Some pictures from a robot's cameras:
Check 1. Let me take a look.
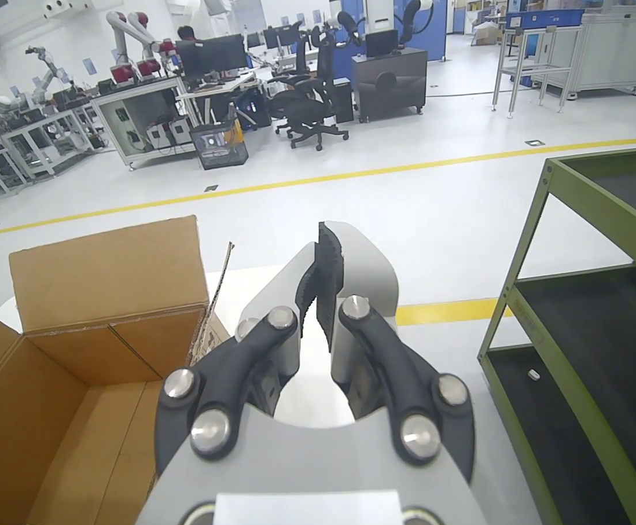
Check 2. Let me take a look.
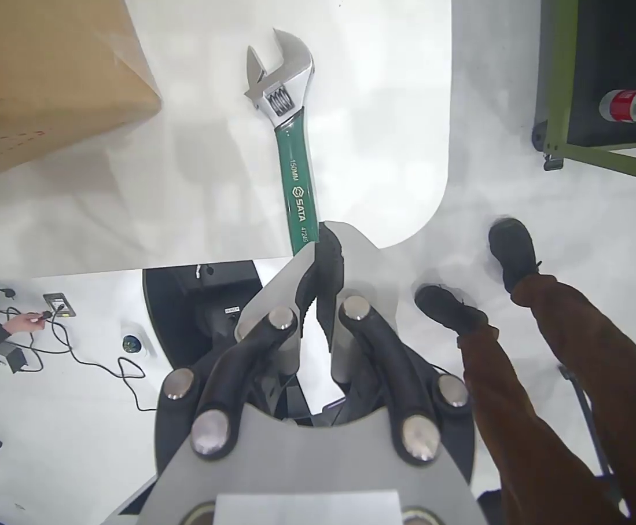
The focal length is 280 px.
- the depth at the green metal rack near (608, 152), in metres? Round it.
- 0.4 meters
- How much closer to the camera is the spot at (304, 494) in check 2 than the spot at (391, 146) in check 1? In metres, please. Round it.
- 2.5 meters
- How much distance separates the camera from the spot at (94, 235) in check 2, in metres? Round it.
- 0.2 meters
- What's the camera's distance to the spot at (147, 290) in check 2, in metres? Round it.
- 0.6 meters
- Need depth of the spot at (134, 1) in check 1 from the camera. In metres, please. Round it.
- 4.1 meters
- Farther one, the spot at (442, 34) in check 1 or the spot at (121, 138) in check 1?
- The spot at (442, 34) in check 1
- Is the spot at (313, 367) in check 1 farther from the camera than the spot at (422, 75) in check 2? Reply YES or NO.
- YES
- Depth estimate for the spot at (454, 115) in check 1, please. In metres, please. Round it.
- 2.8 meters
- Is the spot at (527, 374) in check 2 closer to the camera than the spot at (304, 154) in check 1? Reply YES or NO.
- YES
